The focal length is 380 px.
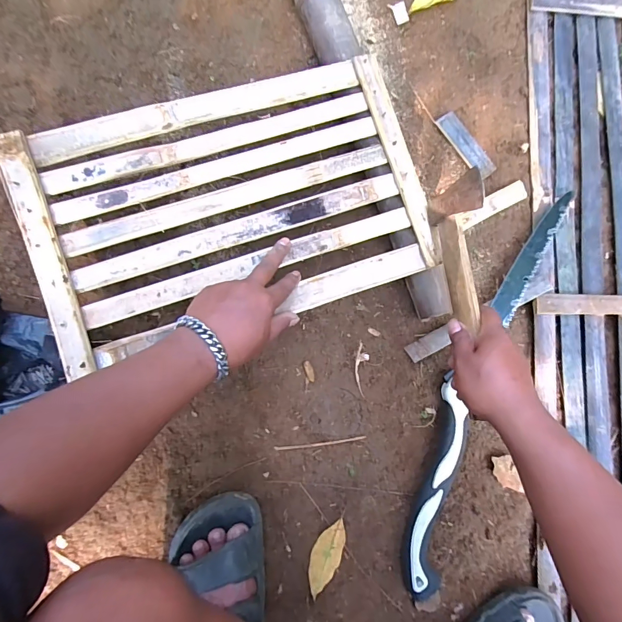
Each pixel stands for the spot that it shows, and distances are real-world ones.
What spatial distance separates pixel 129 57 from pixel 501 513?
84.0 cm

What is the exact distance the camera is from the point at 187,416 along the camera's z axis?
0.517 meters

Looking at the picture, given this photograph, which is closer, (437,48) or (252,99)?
(252,99)

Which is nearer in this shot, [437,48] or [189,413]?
[189,413]

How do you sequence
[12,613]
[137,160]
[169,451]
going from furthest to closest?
[169,451] → [137,160] → [12,613]

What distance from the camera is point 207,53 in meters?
0.551

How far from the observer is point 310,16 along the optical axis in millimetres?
522

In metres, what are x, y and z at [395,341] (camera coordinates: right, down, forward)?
(0.125, 0.045, 0.563)

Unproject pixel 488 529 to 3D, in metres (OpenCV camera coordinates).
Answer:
(0.252, 0.312, 0.545)

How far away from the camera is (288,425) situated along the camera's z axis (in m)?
0.532

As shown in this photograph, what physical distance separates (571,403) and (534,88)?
476 millimetres

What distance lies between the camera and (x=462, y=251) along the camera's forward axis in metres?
0.441

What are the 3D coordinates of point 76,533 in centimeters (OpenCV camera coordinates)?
(-30.0, 28.5, 49.0)

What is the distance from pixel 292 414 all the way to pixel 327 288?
188mm

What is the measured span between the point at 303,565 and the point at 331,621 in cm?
8.0

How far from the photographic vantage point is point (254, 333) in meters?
0.388

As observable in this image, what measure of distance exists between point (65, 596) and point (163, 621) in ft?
0.174

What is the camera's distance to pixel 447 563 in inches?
21.27

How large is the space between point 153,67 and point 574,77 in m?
0.634

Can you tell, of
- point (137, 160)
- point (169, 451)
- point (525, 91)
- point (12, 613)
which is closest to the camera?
point (12, 613)

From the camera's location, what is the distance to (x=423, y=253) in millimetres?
493

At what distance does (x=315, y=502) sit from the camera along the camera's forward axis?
20.89 inches

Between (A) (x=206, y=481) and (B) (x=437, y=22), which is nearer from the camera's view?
(A) (x=206, y=481)
